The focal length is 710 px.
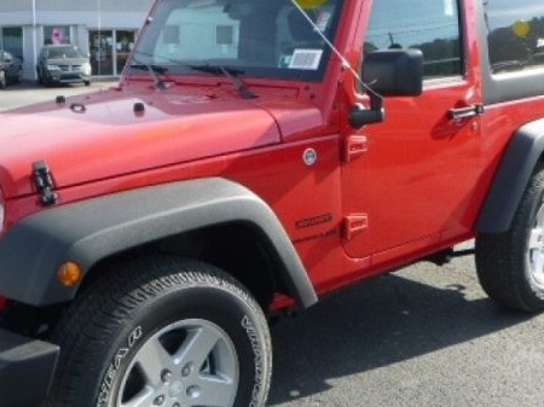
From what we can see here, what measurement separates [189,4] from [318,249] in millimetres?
1685

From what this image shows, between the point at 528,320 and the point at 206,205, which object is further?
the point at 528,320

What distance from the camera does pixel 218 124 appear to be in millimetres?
2861

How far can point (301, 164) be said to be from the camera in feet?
9.93

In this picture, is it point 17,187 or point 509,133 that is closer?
point 17,187

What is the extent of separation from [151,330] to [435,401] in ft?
5.19

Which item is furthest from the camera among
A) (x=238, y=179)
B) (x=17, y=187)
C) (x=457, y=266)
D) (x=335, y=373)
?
(x=457, y=266)

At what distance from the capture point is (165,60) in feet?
12.8

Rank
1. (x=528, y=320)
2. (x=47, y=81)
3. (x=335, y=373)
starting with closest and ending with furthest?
(x=335, y=373) < (x=528, y=320) < (x=47, y=81)

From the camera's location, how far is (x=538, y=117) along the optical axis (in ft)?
14.0

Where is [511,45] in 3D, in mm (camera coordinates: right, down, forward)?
(1355, -901, 4091)

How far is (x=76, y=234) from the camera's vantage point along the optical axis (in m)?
2.28

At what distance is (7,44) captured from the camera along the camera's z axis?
108 feet

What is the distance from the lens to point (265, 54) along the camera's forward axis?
341cm

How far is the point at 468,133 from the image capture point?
378 cm

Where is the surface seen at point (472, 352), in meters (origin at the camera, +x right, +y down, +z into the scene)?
(1.06, 0.79, 3.96)

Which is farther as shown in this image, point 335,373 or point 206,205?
point 335,373

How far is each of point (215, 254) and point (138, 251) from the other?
0.48m

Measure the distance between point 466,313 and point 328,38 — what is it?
6.96 feet

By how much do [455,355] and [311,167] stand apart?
1.52 meters

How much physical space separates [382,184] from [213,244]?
35.0 inches

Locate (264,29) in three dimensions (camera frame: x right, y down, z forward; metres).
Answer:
(-0.04, -0.86, 3.48)

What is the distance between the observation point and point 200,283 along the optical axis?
2610mm
